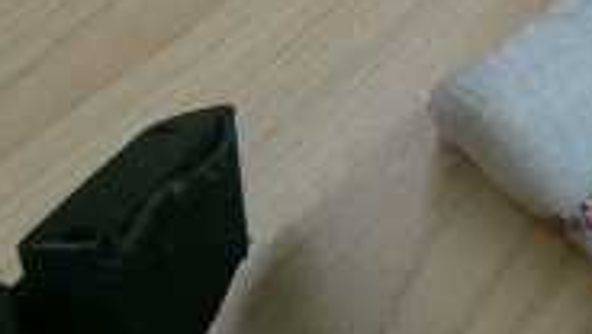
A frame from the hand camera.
<question>Along the viewing direction, how far away is the surface at 127,114 (millimetres)?</question>
<answer>About 129 mm from the camera.</answer>
<question>What's the camera depth reading for the surface at 204,216 (millimetres)?</question>
<answer>The depth is 85 mm.</answer>
<question>Quick one: the surface at 188,306 nearer the lens than the surface at 333,46?</question>
<answer>yes</answer>
<question>Along the viewing direction, how far away is the surface at 204,268 (millimetres)?</question>
<answer>The depth is 84 mm.</answer>
